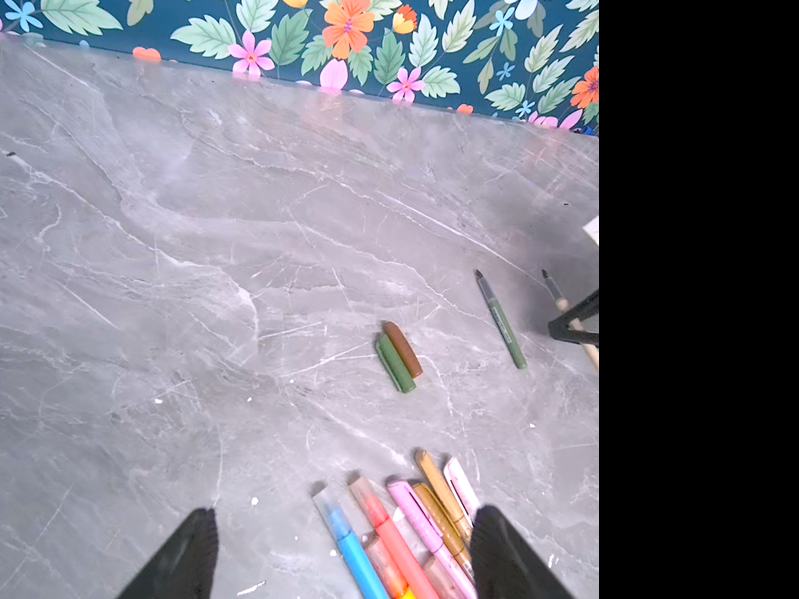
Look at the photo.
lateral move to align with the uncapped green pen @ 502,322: 18.2 cm right
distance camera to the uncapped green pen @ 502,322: 46.7 cm
